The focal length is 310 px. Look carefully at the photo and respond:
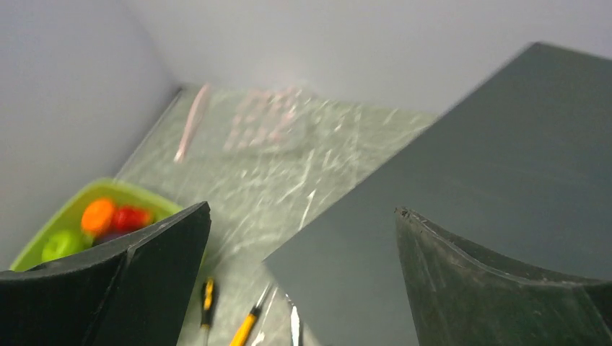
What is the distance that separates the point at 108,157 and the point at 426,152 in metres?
0.831

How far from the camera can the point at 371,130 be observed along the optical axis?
0.749 m

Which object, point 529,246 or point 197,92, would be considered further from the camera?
point 197,92

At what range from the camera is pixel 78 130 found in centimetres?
74.7

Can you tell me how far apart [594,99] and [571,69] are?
0.054 m

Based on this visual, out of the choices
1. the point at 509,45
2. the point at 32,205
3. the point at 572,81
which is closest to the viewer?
the point at 572,81

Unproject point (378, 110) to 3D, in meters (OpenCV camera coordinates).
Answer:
(0.167, -0.152, 0.781)

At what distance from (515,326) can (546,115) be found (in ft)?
1.139

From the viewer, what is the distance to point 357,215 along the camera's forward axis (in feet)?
1.014

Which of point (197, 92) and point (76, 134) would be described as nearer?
point (76, 134)

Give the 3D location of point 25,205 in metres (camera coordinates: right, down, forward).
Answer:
(-0.620, 0.074, 0.671)

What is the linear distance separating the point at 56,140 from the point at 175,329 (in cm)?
80.5

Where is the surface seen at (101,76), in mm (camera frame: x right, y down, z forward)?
(-525, -239, 775)

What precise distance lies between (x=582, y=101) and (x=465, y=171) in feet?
0.495

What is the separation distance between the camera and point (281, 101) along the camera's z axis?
2.822 feet

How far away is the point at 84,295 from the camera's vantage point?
69 millimetres

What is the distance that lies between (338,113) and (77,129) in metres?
0.635

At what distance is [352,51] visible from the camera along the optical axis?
0.692 m

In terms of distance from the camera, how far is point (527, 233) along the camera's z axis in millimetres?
257

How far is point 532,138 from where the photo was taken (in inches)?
12.30

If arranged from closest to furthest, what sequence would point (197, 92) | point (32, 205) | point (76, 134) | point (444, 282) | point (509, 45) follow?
1. point (444, 282)
2. point (509, 45)
3. point (32, 205)
4. point (76, 134)
5. point (197, 92)

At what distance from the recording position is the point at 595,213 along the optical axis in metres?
0.253

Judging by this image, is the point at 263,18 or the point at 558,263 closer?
the point at 558,263

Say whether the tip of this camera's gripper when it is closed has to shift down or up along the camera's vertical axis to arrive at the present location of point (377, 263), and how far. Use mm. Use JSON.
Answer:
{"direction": "down", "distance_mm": 62}

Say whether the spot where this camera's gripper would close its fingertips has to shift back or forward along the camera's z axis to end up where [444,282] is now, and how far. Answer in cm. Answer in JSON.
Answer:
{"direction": "back", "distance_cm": 5.7}

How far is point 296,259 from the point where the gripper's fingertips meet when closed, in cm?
16.0

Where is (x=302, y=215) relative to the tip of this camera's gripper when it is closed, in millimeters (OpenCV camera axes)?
(-14, 74, 505)
